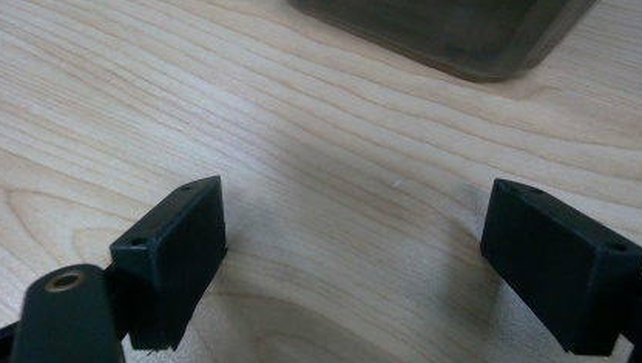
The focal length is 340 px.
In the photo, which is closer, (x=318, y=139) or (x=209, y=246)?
(x=209, y=246)

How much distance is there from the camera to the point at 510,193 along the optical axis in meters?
0.079

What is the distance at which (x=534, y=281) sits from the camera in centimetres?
7.2

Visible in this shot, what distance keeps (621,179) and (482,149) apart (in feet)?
0.150

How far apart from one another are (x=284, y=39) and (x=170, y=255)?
11.3cm

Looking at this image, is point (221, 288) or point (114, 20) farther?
point (114, 20)

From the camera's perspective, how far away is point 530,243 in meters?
0.073

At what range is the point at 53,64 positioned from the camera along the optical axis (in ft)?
0.457

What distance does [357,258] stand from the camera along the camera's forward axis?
0.100 m

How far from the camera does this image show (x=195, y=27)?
0.150m

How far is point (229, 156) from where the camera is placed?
0.384 ft

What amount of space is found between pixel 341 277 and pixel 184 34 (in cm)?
12.4

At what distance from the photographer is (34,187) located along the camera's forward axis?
0.112 meters

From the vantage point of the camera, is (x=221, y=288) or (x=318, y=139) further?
(x=318, y=139)

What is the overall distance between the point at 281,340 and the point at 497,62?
12.0 cm

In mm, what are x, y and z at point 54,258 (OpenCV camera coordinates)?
(-80, 23, 100)

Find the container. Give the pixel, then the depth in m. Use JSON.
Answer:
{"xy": [448, 33], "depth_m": 0.123}

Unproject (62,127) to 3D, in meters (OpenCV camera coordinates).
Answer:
(-0.096, -0.020, 0.123)
